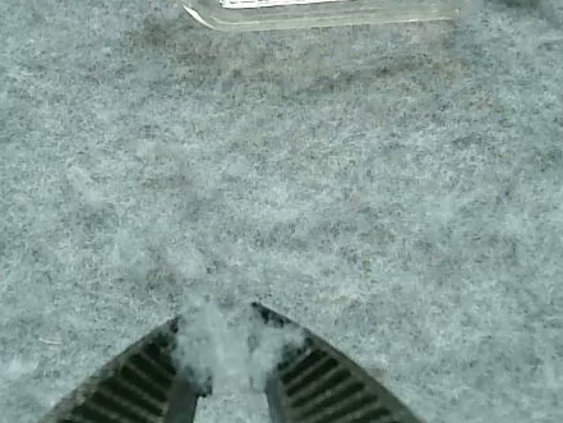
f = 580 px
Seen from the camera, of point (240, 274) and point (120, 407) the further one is point (240, 274).
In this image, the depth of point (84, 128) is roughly 188 mm.
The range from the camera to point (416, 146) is 188 mm.
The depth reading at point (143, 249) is 172 mm.
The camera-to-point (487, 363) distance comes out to 162 mm.
